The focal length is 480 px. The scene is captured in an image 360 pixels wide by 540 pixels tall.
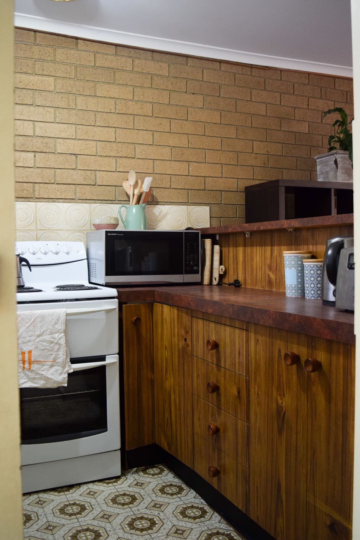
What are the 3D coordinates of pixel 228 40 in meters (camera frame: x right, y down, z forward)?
(0.33, -1.59, 3.35)

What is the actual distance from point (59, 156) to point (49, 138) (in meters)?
0.12

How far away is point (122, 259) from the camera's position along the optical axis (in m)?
2.70

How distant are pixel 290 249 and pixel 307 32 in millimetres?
1829

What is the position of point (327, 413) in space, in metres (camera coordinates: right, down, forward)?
(0.40, 0.39, 1.30)

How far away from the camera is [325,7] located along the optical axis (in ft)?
9.60

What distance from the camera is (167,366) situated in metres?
2.35

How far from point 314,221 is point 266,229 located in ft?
1.36

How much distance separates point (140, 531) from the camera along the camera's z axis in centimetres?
188

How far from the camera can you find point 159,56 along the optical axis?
3.30 metres

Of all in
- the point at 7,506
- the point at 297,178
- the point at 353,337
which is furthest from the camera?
the point at 297,178

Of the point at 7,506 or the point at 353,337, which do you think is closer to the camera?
the point at 7,506

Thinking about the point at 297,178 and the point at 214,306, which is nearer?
the point at 214,306

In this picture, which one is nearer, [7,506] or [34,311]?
[7,506]

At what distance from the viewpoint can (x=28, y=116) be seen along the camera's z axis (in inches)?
115

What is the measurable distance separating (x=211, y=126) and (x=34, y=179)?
4.36ft

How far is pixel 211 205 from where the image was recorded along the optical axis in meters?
3.49

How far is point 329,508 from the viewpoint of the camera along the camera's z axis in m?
1.30

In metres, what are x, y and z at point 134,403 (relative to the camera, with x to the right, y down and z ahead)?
(-0.23, 0.67, 2.42)

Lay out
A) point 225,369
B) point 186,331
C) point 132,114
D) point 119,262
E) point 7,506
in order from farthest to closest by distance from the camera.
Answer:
point 132,114, point 119,262, point 186,331, point 225,369, point 7,506

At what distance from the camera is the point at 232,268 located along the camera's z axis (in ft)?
9.17

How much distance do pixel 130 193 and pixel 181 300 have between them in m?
1.14

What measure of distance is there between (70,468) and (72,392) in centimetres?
36
